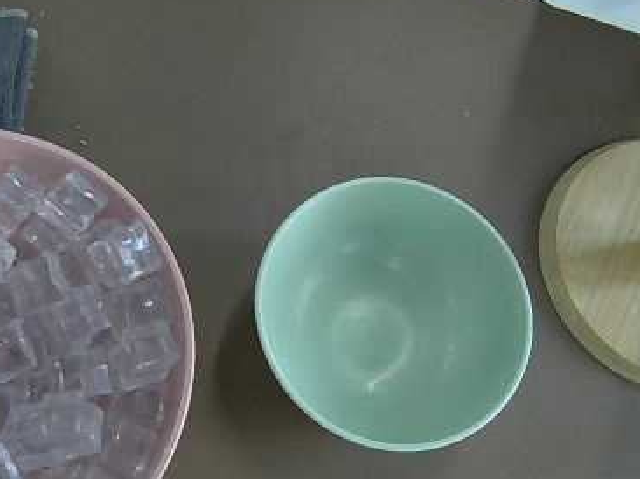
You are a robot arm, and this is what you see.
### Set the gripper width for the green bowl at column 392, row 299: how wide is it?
Around 133mm, I'd say.

